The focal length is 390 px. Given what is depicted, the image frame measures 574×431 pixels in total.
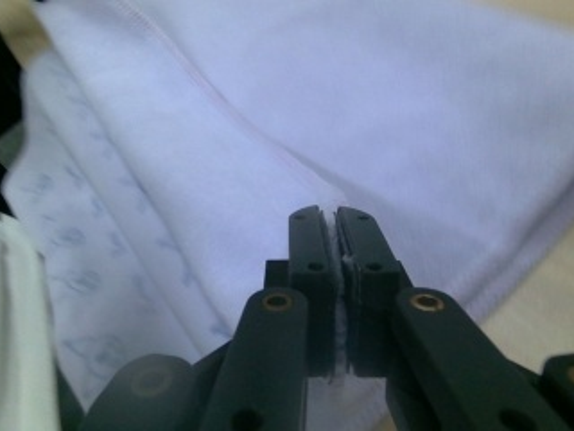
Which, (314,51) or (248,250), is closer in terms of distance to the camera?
(248,250)

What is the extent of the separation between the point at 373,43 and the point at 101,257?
176 mm

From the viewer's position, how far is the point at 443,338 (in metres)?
0.061

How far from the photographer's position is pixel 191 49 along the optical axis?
9.12 inches

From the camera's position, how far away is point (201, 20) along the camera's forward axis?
24.1 centimetres

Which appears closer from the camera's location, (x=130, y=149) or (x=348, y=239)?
(x=348, y=239)

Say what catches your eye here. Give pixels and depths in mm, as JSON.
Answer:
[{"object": "folded cloth", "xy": [415, 115], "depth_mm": 176}]

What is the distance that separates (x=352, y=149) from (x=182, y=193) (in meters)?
0.079

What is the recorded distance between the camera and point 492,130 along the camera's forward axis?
0.159 metres

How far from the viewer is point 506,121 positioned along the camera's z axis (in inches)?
6.15

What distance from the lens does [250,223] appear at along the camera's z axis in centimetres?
14.3

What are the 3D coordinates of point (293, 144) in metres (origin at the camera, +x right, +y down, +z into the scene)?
(0.003, -0.034, 0.190)

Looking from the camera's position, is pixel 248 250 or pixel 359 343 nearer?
pixel 359 343

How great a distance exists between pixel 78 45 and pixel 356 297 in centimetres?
23.9

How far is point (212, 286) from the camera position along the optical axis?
0.139 m

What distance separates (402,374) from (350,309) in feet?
0.060

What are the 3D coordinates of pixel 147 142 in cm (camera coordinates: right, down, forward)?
(-6.5, -3.4, 18.2)

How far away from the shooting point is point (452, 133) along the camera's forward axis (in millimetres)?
166
